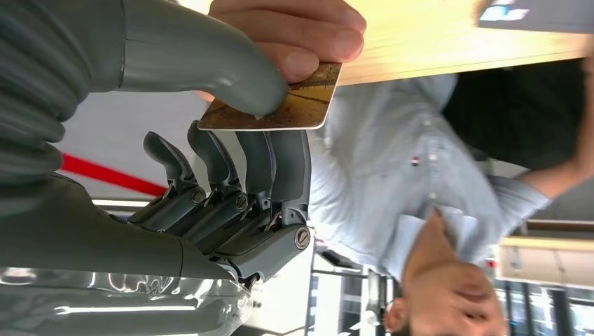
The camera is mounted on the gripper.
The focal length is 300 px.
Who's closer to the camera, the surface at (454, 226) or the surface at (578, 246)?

The surface at (454, 226) is nearer the lens.

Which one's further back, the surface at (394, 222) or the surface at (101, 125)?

It's the surface at (101, 125).

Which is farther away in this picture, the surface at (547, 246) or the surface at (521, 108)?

The surface at (547, 246) is the farther one.

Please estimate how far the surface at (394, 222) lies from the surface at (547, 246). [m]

Just about 1.588m.

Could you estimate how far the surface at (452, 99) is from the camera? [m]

Maybe 0.675m.

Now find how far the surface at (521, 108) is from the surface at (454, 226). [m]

It's about 0.247m.

